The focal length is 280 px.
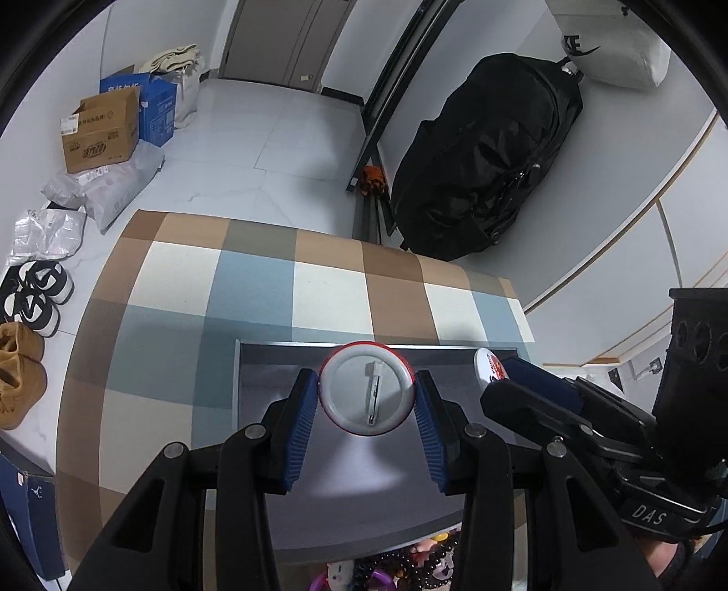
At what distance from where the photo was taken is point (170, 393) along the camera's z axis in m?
0.137

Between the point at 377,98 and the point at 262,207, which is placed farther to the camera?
the point at 377,98

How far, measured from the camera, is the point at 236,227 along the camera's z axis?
0.225m

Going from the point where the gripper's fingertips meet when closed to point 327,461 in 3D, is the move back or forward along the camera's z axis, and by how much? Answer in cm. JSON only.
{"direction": "forward", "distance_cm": 2.1}

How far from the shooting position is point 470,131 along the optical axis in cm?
35.6

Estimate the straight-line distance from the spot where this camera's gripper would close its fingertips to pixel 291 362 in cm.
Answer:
3.8

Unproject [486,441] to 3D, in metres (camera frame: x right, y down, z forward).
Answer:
(0.037, 0.039, 0.071)

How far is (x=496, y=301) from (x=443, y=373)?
16.7 centimetres

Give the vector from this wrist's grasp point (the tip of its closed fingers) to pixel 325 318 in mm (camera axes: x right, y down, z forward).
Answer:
(-29, -29, 83)

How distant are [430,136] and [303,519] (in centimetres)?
60.2

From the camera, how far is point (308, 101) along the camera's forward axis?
5.201ft

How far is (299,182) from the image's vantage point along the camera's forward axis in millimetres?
1003

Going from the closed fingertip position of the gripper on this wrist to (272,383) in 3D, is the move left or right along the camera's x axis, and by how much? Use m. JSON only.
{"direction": "left", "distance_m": 0.054}

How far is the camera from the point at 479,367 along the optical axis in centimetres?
12.4

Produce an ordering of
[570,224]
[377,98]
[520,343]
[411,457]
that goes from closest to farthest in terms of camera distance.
1. [411,457]
2. [520,343]
3. [570,224]
4. [377,98]

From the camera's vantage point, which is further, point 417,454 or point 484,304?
point 484,304

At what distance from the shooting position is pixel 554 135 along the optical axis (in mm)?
280

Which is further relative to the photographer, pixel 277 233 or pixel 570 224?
pixel 570 224

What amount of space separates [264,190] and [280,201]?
3.33 inches

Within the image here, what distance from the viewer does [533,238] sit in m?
0.419

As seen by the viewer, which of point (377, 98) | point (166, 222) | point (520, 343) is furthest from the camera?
point (377, 98)

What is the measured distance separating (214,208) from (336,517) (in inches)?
35.97

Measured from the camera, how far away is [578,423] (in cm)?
8.4

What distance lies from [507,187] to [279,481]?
462 mm

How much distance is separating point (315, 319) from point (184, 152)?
1164 mm

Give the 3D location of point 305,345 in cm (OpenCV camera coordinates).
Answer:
(-2.6, 1.6, 12.5)

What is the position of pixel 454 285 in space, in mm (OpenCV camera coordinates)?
(100, -27, 294)
